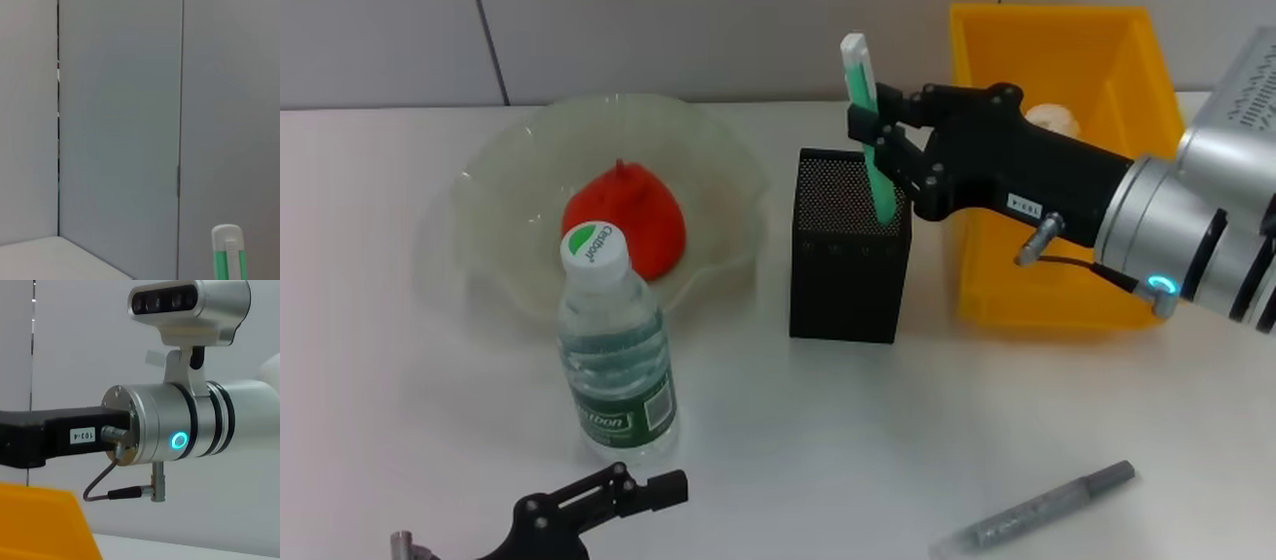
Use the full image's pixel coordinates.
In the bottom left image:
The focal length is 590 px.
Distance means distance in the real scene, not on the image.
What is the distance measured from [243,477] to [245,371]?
0.472 ft

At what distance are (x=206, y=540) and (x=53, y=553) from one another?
0.35 metres

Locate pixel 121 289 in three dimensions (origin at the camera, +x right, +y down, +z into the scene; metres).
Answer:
(-0.025, -0.185, 0.843)

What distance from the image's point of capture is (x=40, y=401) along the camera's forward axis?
888 millimetres

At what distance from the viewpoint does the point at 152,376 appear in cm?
84.0

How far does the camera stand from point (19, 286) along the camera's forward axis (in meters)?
0.84

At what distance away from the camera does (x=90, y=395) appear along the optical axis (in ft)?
2.84

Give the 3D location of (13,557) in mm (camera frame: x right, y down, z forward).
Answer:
(-114, 124, 532)

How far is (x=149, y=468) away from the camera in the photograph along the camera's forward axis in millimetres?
846

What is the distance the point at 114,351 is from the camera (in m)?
0.85

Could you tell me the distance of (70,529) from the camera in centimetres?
51.7

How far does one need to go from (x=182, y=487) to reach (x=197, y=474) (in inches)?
1.10

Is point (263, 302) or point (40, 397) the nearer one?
point (263, 302)

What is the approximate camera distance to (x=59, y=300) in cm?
86.9

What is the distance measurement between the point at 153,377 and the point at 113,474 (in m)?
0.15

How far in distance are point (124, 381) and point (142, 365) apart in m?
0.03

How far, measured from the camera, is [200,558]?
760 mm

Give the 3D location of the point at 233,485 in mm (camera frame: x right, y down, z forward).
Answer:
(128, 91, 815)

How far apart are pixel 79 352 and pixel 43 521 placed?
0.39 meters
